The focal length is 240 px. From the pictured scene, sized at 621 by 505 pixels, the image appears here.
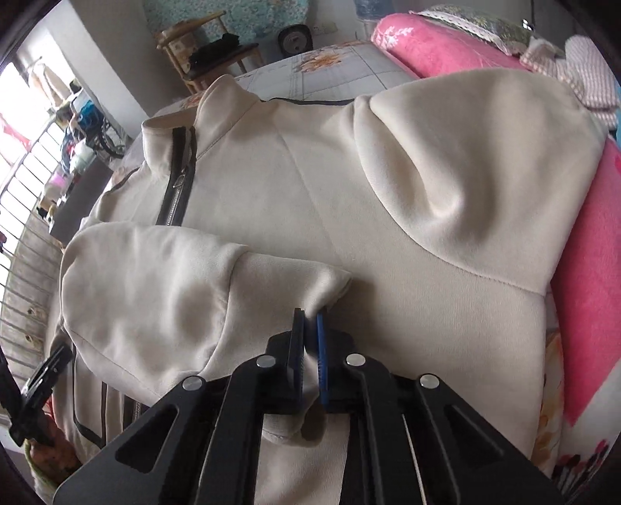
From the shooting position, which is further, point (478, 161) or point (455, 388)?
point (478, 161)

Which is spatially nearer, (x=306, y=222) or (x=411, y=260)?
(x=411, y=260)

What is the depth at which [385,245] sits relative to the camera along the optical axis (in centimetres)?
13.4

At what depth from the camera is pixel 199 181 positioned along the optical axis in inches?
8.48

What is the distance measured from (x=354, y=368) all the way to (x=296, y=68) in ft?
1.461

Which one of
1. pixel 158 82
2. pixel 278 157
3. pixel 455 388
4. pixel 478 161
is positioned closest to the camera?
pixel 455 388

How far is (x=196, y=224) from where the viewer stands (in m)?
0.185

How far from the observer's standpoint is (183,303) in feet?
0.453

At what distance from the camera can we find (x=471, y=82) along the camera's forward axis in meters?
0.141

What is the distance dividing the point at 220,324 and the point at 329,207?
3.99 inches

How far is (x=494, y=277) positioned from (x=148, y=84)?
6.319 ft

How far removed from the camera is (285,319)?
0.407ft

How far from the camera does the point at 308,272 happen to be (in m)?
0.126

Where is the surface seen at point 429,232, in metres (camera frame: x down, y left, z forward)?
(-0.013, -0.064, 0.113)

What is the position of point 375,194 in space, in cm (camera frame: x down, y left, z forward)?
(-4.2, -4.5, 15.1)

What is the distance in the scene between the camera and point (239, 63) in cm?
109.6

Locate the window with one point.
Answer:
(23,128)

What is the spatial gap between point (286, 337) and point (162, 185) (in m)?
0.253
